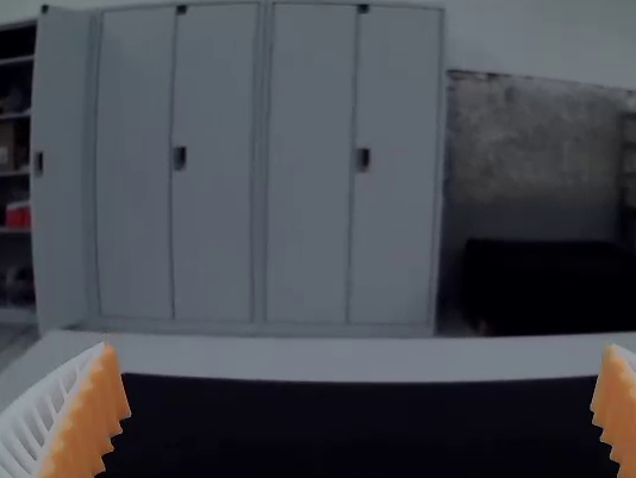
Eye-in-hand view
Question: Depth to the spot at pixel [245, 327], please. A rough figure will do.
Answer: About 3.7 m.

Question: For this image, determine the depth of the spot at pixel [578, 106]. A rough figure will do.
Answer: It's about 3.9 m away.

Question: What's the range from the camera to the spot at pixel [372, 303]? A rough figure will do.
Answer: The depth is 3.6 m.

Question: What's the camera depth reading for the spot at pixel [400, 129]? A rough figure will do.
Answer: I'd say 3.5 m.

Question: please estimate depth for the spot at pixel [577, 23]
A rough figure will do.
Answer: 3.8 m, roughly.

